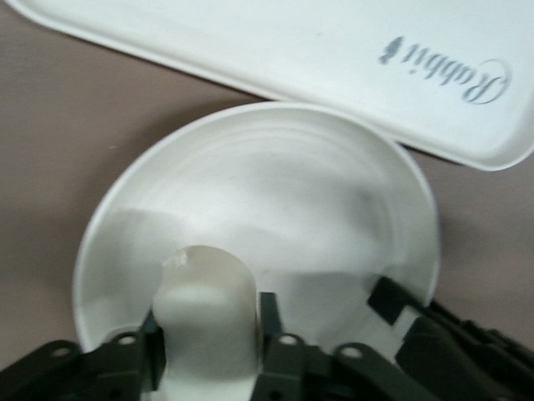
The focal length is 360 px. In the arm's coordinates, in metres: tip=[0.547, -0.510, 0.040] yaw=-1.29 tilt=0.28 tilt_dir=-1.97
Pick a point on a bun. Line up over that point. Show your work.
Bun: at (206, 316)
Spot straight below the gripper: (216, 326)
Offset right in the picture ≈ -0.007 m
Offset up in the picture ≈ 0.028 m
Picture right, in the arm's axes = (cos(yaw), sin(yaw)) = (cos(-1.29), sin(-1.29)) = (0.277, -0.961)
Picture up, in the arm's axes = (-sin(yaw), cos(yaw)) = (0.961, 0.277)
Move = offset right × picture right + offset up × picture up = -0.007 × (0.277, -0.961) + 0.028 × (0.961, 0.277) = (0.025, 0.014) m
Goal = tip + move = (0.547, -0.510) + (0.025, 0.014) = (0.572, -0.496) m
Distance to move = √(0.025² + 0.014²) = 0.029 m
Lined up to begin with (within 0.02 m)? 0.029 ≥ 0.02, so no
